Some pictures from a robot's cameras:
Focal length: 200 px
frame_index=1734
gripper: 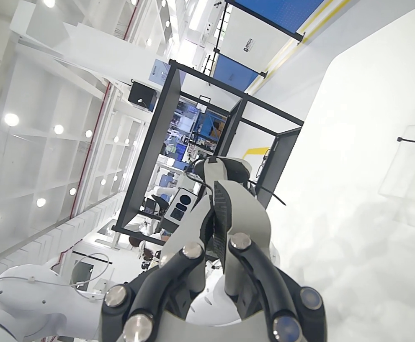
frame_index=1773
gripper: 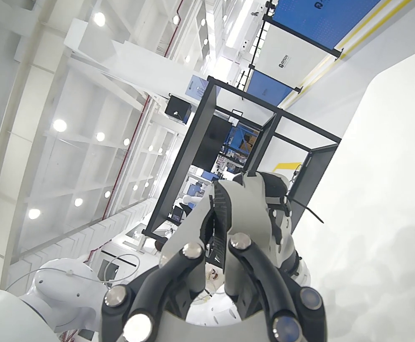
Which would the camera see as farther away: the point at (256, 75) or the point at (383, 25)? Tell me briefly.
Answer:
the point at (256, 75)
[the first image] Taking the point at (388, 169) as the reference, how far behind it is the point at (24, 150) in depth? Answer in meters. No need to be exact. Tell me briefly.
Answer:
Looks like 2.58 metres.
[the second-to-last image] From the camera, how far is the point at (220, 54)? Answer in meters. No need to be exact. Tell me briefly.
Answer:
About 4.01 metres.
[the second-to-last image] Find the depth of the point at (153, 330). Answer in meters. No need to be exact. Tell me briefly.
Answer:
It's roughly 0.05 metres from the lens.
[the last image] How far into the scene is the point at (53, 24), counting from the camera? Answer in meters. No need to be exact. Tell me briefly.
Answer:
2.01 metres, roughly.
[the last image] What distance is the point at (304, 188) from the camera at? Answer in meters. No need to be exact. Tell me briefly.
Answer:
Its depth is about 1.03 metres.
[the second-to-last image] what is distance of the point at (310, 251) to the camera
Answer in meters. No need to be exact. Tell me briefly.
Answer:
The depth is 0.37 metres.
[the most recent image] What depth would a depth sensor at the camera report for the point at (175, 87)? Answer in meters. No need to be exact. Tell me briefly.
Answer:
The point at (175, 87) sits about 2.63 metres away.
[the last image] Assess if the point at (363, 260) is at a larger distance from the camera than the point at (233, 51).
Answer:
no
